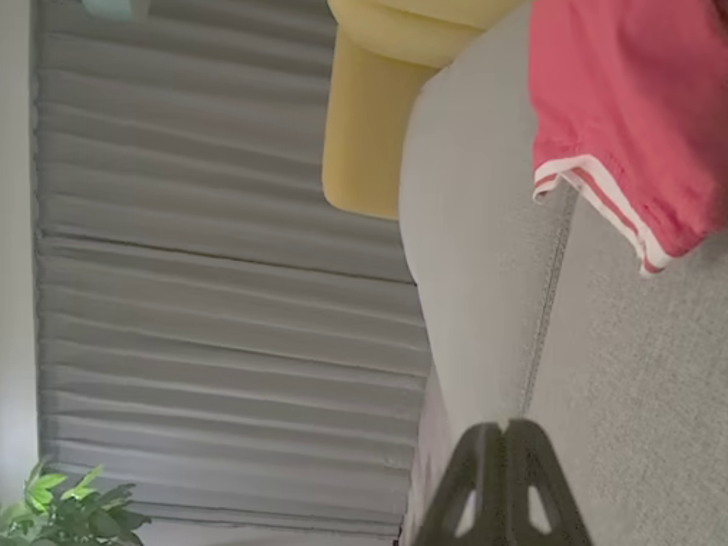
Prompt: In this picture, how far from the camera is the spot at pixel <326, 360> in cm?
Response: 396cm.

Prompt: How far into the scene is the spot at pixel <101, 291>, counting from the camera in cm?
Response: 394cm.

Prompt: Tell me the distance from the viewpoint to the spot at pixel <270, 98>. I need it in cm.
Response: 370cm.

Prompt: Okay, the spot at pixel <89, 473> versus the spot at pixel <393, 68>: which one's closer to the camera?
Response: The spot at pixel <393, 68>.

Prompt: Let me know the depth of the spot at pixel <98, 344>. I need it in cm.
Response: 400cm.

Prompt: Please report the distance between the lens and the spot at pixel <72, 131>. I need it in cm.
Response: 379cm.

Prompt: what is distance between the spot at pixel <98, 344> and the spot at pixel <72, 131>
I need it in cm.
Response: 106cm.

